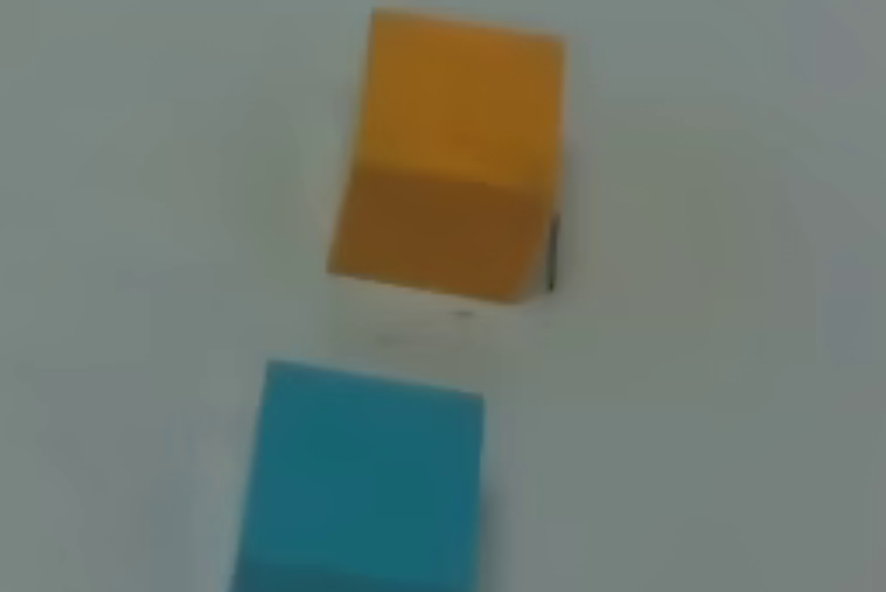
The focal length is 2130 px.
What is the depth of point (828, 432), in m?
0.427
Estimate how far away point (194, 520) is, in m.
0.397
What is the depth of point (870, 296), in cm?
44.9
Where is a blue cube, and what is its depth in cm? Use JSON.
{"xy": [358, 520], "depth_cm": 36.1}
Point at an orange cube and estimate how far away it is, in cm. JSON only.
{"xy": [457, 148], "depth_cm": 41.0}
